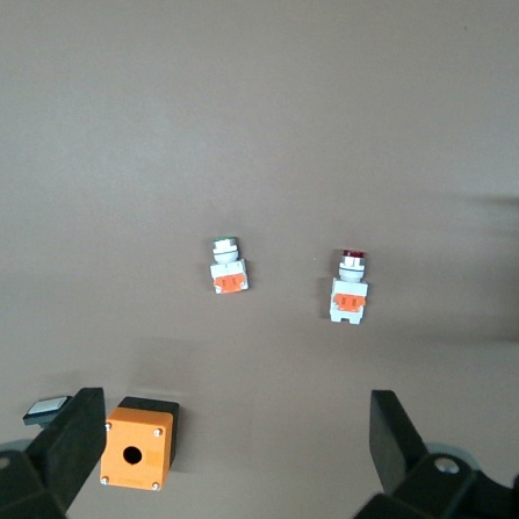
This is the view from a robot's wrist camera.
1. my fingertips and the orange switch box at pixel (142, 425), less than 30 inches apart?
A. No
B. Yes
B.
